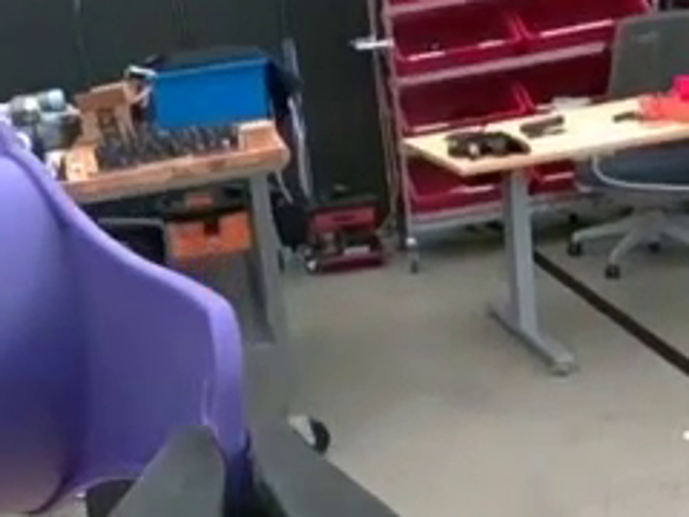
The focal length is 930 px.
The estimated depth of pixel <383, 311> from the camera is 4.19 m.
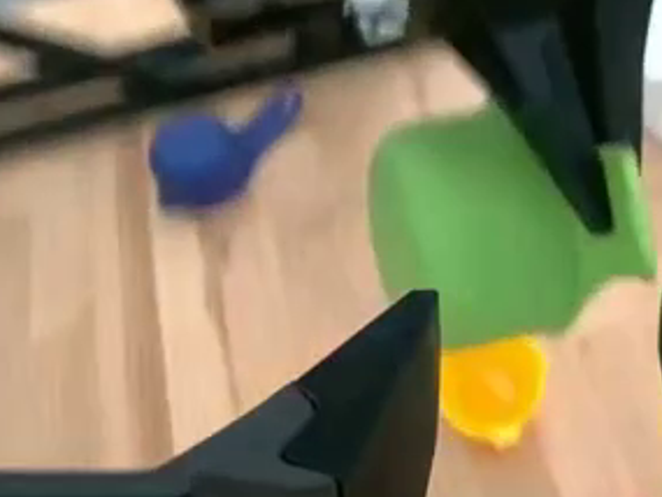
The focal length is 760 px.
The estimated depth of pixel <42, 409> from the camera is 0.57 m.
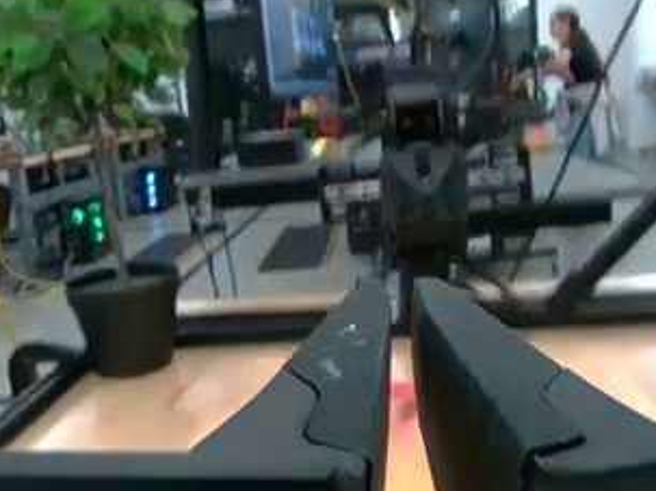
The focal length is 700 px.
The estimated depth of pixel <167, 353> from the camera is 0.75 m.
